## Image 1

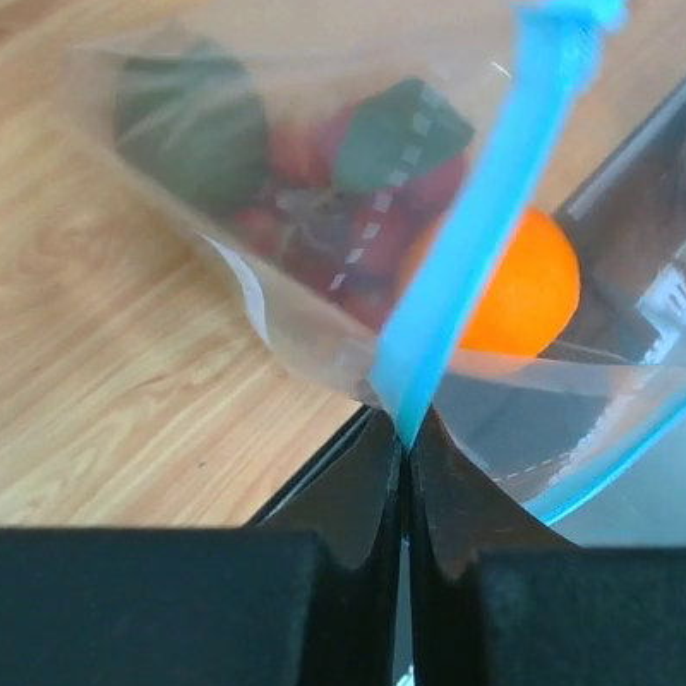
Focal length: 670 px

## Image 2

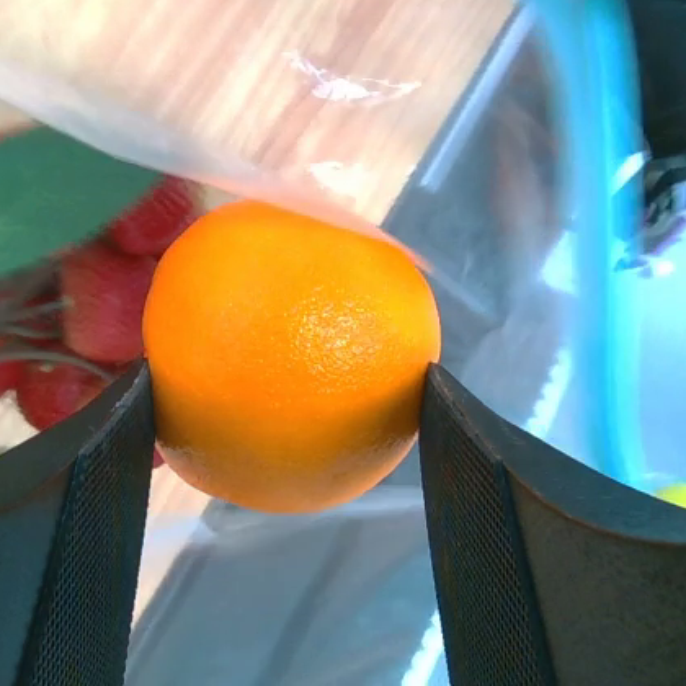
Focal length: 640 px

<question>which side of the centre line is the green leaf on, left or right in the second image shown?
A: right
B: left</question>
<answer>B</answer>
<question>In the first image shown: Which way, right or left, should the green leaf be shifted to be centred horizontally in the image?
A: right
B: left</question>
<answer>A</answer>
